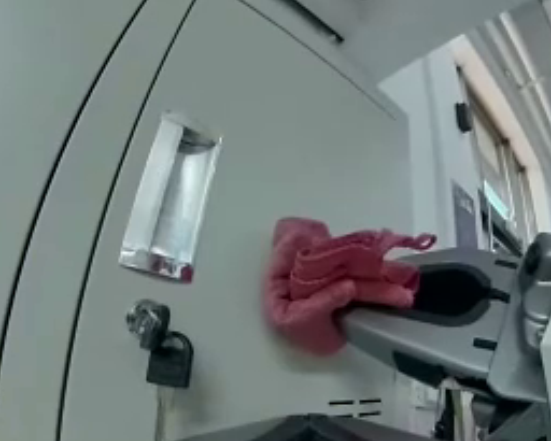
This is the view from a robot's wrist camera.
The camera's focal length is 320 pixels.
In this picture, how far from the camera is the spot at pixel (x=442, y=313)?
Approximately 19.0 cm.
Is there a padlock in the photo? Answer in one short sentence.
Yes, a dark padlock hangs below the recessed handle.
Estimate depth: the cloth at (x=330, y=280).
Approximately 17.5 cm.
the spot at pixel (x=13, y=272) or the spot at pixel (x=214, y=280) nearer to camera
The spot at pixel (x=13, y=272).
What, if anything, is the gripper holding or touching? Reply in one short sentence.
The gripper is holding a pinkish-red cloth.
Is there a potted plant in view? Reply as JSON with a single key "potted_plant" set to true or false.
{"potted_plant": false}
